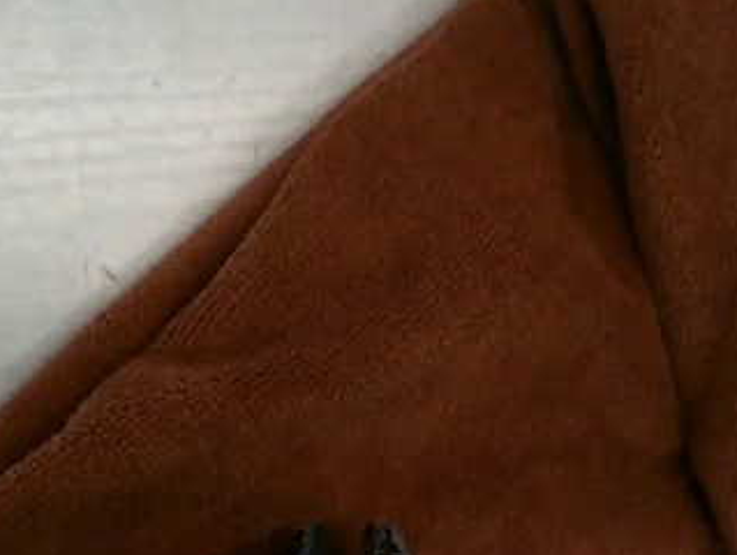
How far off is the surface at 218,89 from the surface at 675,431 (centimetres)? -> 12.7 cm
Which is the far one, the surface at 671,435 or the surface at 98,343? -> The surface at 671,435
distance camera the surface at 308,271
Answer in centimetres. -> 16.0 cm
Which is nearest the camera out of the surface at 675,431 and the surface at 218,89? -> The surface at 218,89
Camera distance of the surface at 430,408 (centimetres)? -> 17.3 cm
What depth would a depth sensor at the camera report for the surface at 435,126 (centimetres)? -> 17.8 cm
